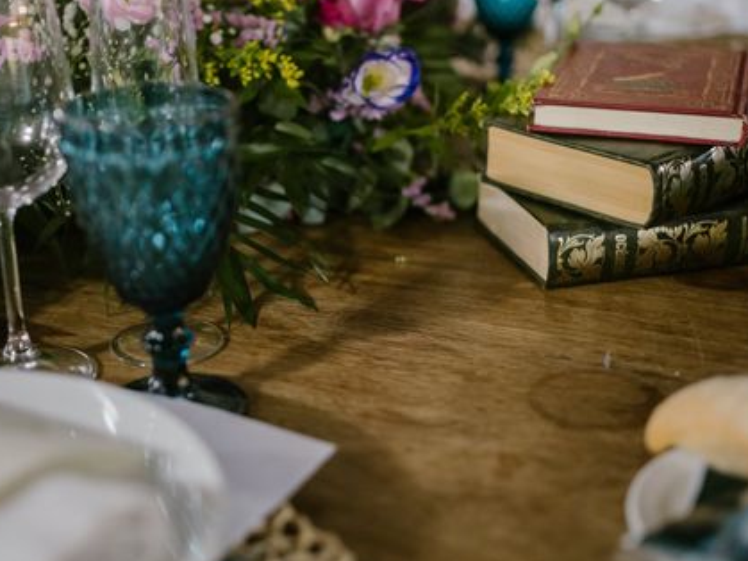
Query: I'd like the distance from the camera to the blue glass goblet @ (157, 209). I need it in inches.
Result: roughly 29.3 inches
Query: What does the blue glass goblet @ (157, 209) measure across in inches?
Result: roughly 2.9 inches
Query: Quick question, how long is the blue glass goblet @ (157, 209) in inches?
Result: roughly 5.7 inches
